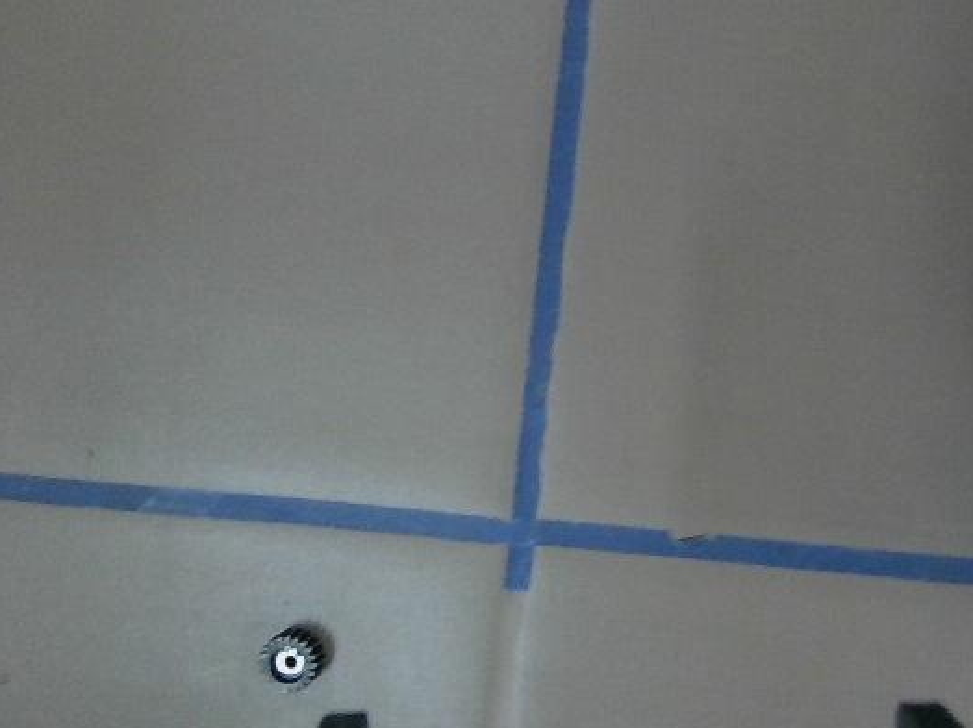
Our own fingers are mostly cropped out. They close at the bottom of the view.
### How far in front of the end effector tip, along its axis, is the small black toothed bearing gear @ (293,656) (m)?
About 0.157 m.

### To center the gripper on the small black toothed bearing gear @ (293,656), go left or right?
Left.

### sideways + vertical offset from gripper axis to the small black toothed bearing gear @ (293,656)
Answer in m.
Left: 0.113 m / down: 0.050 m.

